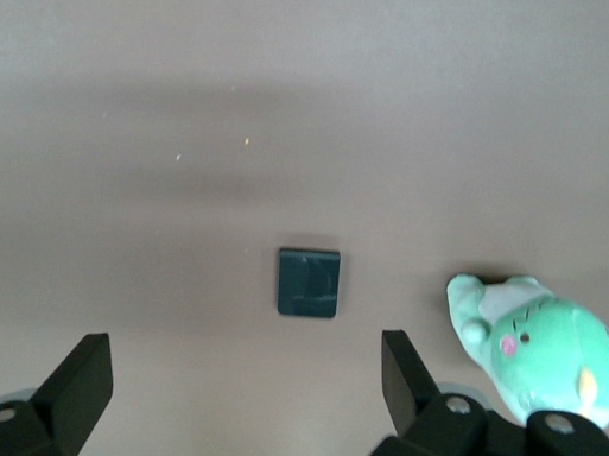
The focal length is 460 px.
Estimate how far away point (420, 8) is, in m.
0.47
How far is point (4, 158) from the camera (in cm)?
55.2
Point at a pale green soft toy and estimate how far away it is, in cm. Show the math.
Pixel: (550, 355)
Opposite edges: (493, 379), (585, 310)
Span in pixels = sqrt((585 - 493)^2 + (379 - 310)^2) = 115 px
Actual span ≈ 10.1 cm
Distance from the camera = focal length * actual span / span in pixels = 460 * 10.1 / 115 = 40.4 cm
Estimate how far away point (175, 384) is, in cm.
60.4
